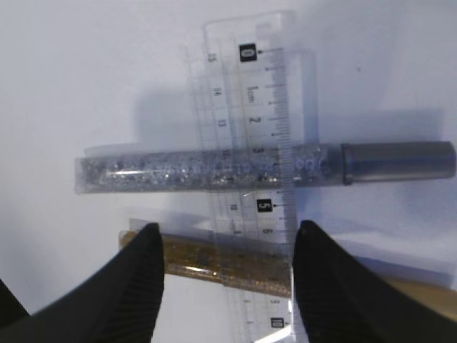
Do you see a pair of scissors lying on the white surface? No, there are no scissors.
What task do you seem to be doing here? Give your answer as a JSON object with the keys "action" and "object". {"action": "reaching to grasp", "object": "gold glittery tube"}
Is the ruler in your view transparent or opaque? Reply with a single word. Transparent
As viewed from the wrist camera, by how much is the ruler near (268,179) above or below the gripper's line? Moving 0.6 inches up aligns it.
